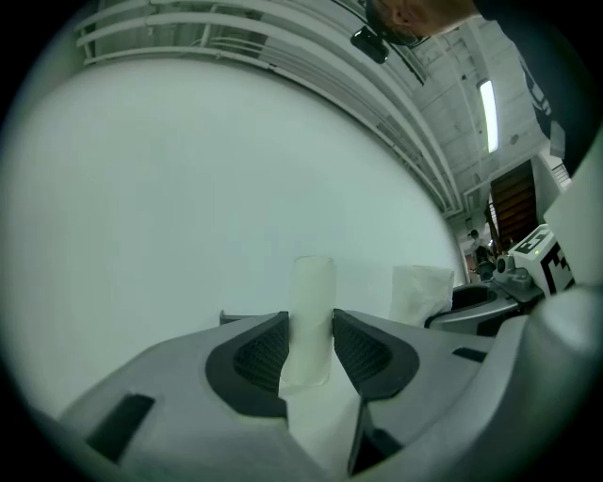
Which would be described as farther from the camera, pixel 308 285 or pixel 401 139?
pixel 401 139

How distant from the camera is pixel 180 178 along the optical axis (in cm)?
24.9

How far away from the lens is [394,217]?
2.284 ft

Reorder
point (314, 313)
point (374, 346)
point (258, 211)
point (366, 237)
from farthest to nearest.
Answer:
point (366, 237), point (258, 211), point (314, 313), point (374, 346)

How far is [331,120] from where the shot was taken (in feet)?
2.67

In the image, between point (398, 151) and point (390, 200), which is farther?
point (398, 151)

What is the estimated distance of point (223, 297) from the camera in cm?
22.7

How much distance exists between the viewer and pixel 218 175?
29.8 cm

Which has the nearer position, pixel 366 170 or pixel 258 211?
pixel 258 211

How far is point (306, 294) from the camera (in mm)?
110

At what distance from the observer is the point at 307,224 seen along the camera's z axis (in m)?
0.38

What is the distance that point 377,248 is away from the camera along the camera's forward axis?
506 millimetres

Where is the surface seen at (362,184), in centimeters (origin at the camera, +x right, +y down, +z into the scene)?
(28.4, -27.4, 64.1)

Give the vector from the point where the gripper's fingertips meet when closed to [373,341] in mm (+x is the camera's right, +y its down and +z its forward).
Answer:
(27, -2, -51)

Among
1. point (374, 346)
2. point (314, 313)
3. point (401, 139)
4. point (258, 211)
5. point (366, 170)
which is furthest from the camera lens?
point (401, 139)

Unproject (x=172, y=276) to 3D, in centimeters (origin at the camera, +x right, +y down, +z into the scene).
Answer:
(-23.2, 6.3, 19.5)

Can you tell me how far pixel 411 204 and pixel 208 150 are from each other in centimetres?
135.3

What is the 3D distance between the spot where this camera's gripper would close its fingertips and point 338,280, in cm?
27.4

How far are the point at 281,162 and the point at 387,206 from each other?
60.8cm

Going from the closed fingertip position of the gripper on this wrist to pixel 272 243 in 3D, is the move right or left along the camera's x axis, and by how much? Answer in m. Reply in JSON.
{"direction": "left", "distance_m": 0.078}

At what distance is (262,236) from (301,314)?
0.23 m

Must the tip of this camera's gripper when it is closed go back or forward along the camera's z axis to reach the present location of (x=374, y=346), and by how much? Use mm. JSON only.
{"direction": "back", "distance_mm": 52}

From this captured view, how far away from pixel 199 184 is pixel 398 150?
74.39 inches

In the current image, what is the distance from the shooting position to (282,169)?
0.41 m

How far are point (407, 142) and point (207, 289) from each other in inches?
84.26

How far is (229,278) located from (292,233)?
0.17 metres

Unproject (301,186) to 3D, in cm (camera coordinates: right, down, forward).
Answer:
(-0.7, -16.7, 42.2)
